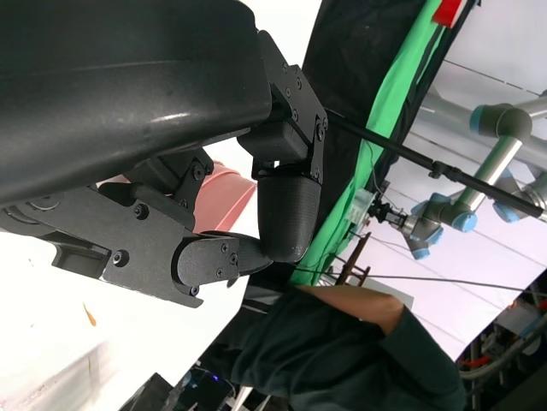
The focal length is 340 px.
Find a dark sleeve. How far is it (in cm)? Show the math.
Position in the image: (411, 346)
Edges: (412, 379), (442, 351)
Size in the image = √((442 - 412)² + (379 - 351)²) = 41 px
Physical size ≈ 10.3 cm
Depth = focal length × physical size / size in the image = 340 × 10.3 / 41 = 85.4 cm
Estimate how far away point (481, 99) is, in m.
1.659
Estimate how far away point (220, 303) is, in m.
0.726
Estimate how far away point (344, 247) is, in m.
1.416
